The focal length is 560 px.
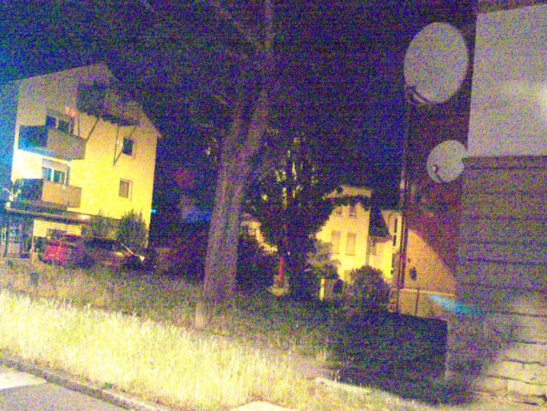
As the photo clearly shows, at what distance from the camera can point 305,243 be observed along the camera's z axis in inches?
873

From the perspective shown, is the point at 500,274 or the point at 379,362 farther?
the point at 379,362

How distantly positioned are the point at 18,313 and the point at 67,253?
48.8 ft

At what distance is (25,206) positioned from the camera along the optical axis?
32.3m

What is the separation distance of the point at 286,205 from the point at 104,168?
54.3ft

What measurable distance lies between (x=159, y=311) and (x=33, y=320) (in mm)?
3407

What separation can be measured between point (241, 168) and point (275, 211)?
9.97 meters

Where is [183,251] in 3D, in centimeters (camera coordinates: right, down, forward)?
(-337, 167, 2065)

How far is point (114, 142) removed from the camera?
3538 cm

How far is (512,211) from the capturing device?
7.14 meters

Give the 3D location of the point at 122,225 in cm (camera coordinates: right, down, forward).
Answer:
(-883, 118, 3231)

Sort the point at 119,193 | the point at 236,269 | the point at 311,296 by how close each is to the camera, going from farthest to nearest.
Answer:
1. the point at 119,193
2. the point at 311,296
3. the point at 236,269

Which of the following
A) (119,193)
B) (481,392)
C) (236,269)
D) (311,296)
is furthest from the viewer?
(119,193)

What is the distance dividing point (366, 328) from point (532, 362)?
5591 mm

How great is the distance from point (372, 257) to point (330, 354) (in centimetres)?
3586

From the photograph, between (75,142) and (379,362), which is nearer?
(379,362)

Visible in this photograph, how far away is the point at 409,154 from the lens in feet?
75.7

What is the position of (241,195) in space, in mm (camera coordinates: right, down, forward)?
(-690, -191, 12167)

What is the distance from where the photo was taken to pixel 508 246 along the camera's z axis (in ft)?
23.3

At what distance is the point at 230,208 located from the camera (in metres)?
12.1

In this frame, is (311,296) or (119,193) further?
(119,193)

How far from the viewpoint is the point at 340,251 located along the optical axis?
41.8 m

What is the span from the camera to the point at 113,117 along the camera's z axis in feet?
109
